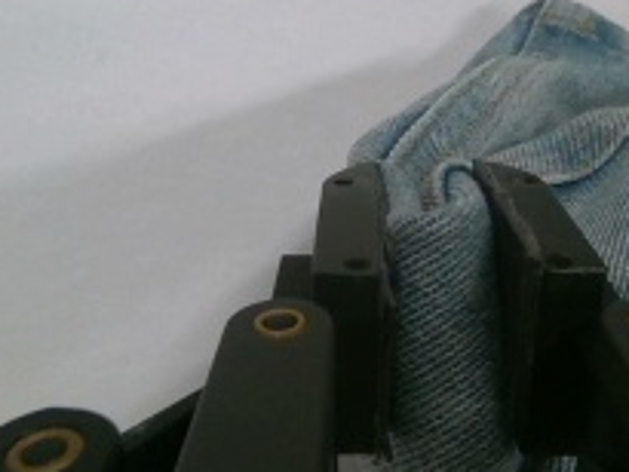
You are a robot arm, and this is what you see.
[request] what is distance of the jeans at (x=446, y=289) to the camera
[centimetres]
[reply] 9 centimeters
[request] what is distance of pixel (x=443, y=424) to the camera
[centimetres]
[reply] 9 centimeters
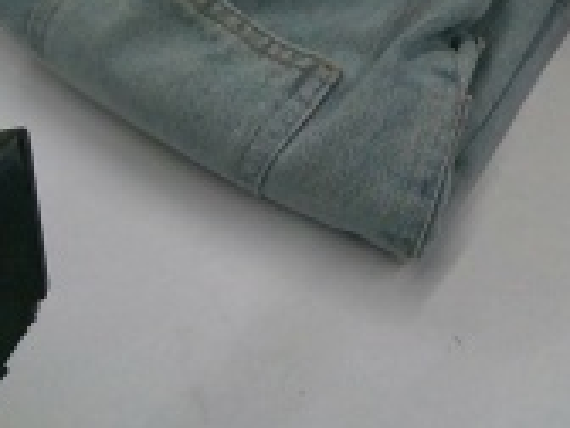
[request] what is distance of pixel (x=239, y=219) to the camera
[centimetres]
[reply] 25 centimeters
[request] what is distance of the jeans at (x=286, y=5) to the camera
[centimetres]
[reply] 25 centimeters
